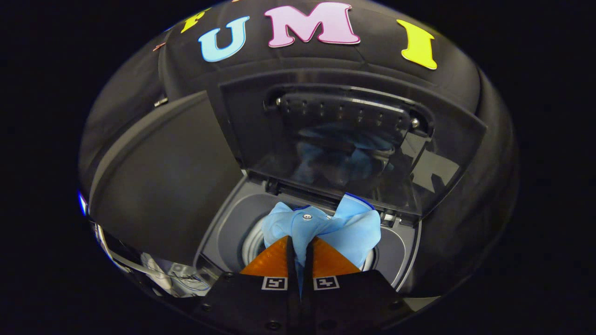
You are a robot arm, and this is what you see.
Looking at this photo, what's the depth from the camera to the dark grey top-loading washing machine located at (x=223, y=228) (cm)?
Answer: 26.8 cm
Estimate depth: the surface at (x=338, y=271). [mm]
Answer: 75 mm
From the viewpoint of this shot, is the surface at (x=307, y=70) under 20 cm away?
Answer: Yep
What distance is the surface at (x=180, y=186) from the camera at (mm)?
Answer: 201 mm
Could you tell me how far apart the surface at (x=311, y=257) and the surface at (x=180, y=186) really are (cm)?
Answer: 24.3 cm
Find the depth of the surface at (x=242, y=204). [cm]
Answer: 30.7 cm
